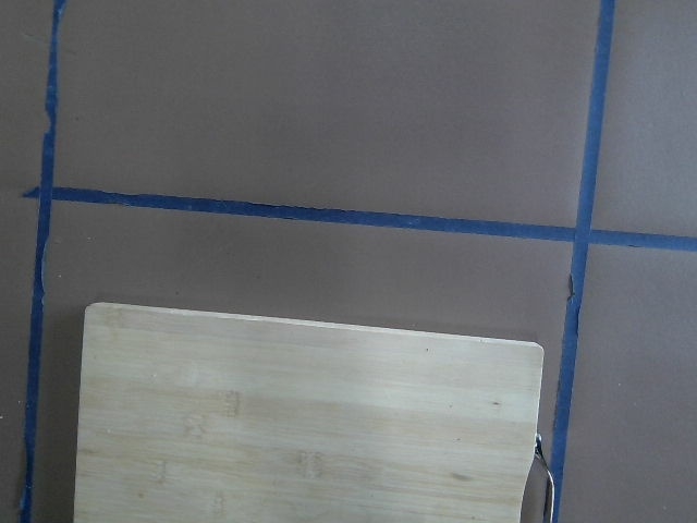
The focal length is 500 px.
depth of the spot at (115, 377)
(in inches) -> Maybe 15 inches.
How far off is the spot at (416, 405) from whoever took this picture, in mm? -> The spot at (416, 405) sits about 359 millimetres away.
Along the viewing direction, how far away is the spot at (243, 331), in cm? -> The spot at (243, 331) sits about 37 centimetres away.
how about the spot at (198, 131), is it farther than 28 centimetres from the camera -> yes
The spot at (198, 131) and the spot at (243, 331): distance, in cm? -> I get 15 centimetres.
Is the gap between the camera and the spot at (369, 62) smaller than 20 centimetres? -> no
